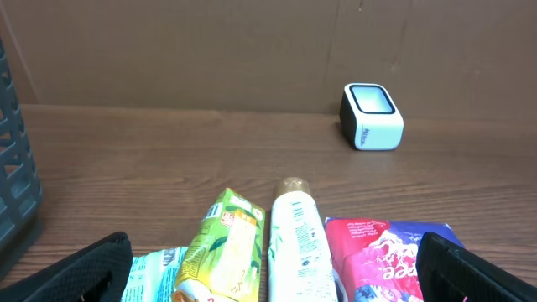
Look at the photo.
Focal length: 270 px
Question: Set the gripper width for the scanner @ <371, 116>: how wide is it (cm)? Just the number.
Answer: 11.2

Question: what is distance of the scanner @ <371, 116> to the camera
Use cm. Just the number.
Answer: 48.0

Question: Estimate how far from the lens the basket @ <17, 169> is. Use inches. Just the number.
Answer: 9.7

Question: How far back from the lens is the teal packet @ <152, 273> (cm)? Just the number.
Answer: 23.8

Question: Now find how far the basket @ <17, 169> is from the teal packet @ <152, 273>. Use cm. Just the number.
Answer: 15.7

